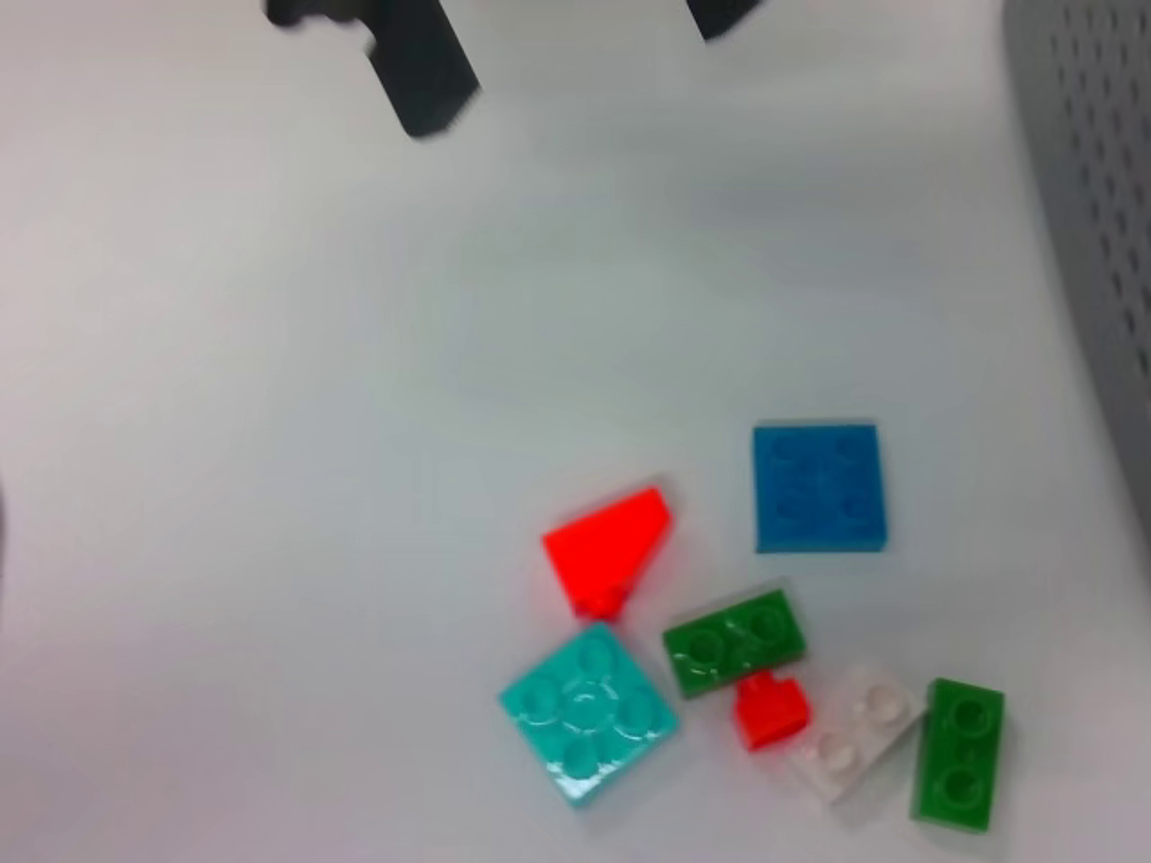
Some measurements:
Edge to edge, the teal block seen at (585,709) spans 3.0 centimetres.
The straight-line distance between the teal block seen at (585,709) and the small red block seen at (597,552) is 3.6 centimetres.
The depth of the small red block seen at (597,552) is 25.8 centimetres.
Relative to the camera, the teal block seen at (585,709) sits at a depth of 24.9 centimetres.
